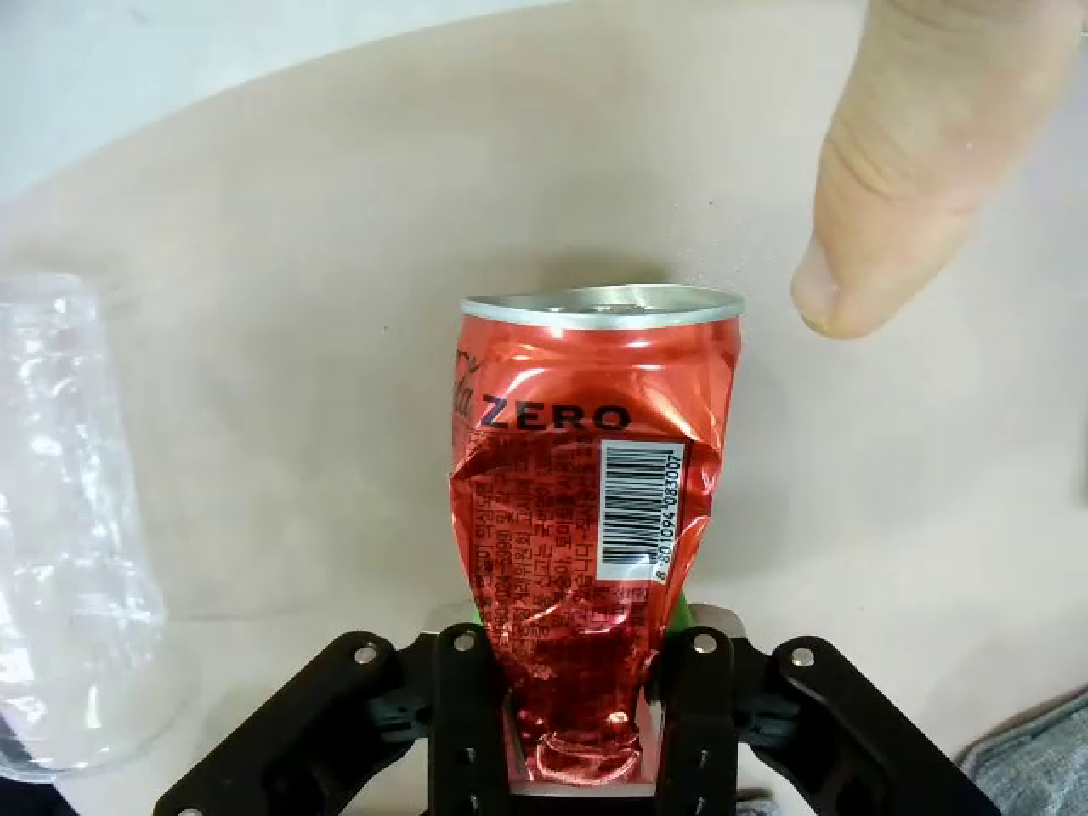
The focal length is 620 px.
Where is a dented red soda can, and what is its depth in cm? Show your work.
Pixel: (589, 492)
Endpoints: (451, 513), (699, 544)
Apparent span = √((699 - 451)² + (544 - 513)²) = 250 px
Physical span ≈ 4.1 cm
Distance = focal length × physical span / apparent span = 620 × 4.1 / 250 = 10.2 cm
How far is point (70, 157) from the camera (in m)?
0.120
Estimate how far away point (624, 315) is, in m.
0.087
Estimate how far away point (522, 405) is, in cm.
9.0
